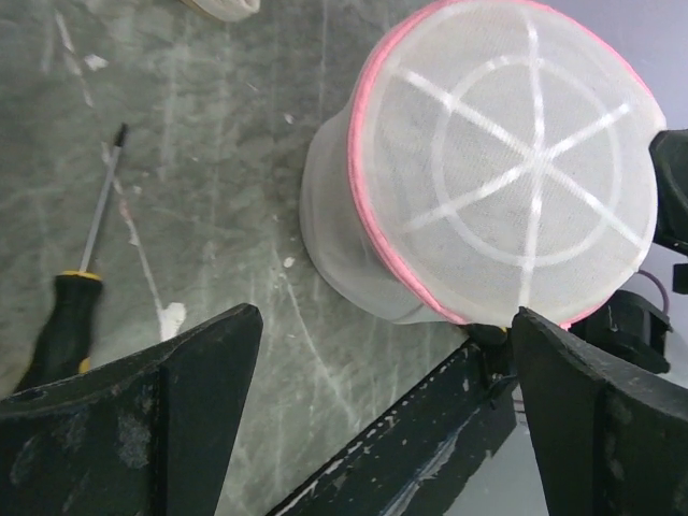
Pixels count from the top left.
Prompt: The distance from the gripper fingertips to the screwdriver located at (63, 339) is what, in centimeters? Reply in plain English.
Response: The gap between the jaw tips and the screwdriver located at (63, 339) is about 13.3 cm.

